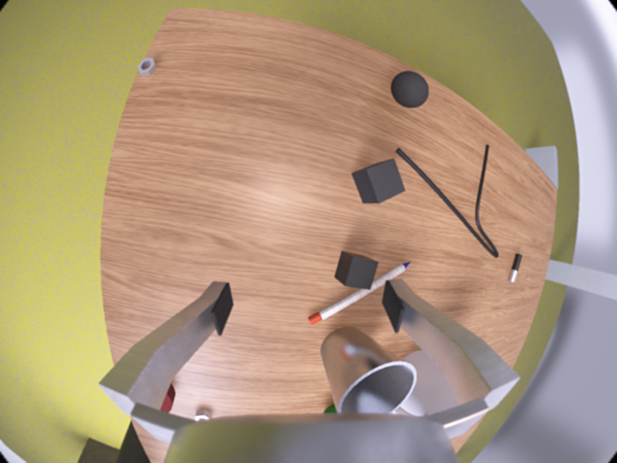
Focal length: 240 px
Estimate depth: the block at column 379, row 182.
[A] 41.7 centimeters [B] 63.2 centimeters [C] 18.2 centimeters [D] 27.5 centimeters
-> [C] 18.2 centimeters
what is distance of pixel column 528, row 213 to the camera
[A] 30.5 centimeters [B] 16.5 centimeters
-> [A] 30.5 centimeters
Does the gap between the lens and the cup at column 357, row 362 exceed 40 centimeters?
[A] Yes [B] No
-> [B] No
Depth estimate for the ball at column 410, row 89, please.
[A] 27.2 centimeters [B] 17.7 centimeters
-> [B] 17.7 centimeters
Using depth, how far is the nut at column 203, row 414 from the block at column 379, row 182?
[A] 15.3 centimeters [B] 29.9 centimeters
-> [B] 29.9 centimeters
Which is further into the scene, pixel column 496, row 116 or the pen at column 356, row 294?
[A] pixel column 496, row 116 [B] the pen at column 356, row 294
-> [A] pixel column 496, row 116
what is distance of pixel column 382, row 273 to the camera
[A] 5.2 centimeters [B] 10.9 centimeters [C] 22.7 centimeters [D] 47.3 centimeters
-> [C] 22.7 centimeters
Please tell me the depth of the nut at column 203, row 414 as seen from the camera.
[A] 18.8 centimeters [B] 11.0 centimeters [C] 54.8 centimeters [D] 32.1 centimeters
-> [A] 18.8 centimeters
